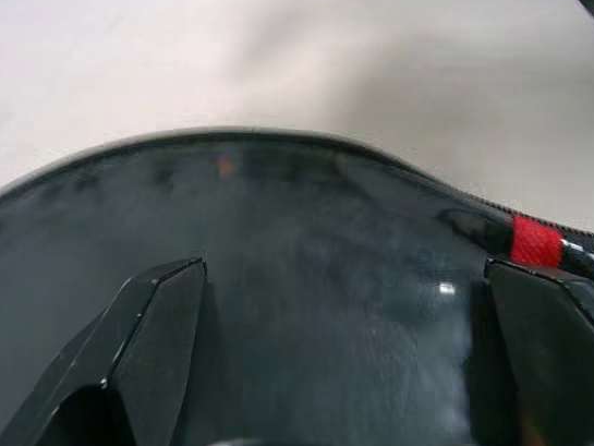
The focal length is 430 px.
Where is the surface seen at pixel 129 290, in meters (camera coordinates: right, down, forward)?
(-0.030, 0.012, 0.076)

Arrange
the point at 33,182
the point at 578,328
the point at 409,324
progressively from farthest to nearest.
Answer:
the point at 33,182
the point at 409,324
the point at 578,328

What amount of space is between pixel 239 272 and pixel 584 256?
81 millimetres

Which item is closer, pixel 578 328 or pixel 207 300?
pixel 578 328

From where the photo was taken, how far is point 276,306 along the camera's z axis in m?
0.10

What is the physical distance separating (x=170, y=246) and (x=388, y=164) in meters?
0.06

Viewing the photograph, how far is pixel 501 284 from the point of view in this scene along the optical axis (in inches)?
3.67

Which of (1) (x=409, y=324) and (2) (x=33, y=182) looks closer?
(1) (x=409, y=324)

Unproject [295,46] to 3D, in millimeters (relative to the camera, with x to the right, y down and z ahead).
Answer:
(0, -86, 210)

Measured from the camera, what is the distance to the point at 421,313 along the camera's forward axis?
9.7 centimetres

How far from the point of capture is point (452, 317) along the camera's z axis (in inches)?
3.74

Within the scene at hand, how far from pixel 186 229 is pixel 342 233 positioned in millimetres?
42

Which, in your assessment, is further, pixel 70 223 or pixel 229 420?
pixel 70 223

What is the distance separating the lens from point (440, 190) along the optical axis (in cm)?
11.4

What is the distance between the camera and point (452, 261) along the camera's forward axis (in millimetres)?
104

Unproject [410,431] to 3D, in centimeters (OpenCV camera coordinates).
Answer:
(2.2, 4.1, 8.1)

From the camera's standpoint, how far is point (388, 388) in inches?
3.43

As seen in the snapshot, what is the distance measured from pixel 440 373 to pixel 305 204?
5.5cm

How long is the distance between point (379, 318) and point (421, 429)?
25mm

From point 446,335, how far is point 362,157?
56mm

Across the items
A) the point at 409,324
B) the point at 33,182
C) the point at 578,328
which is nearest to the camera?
the point at 578,328

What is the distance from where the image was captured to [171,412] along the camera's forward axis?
7.6cm

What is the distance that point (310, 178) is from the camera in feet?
0.40
